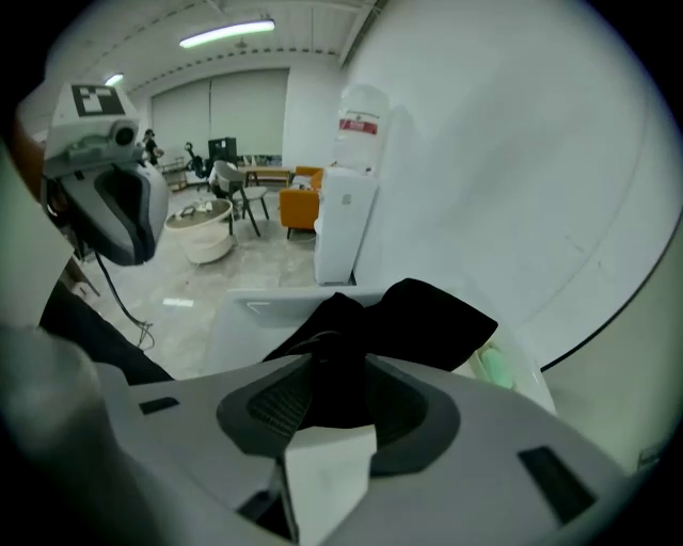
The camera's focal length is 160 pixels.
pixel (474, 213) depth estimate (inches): 12.9
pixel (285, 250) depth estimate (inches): 60.0
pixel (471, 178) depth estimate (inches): 12.7
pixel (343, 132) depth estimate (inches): 26.4
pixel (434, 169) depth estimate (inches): 17.6
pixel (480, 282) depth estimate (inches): 12.3
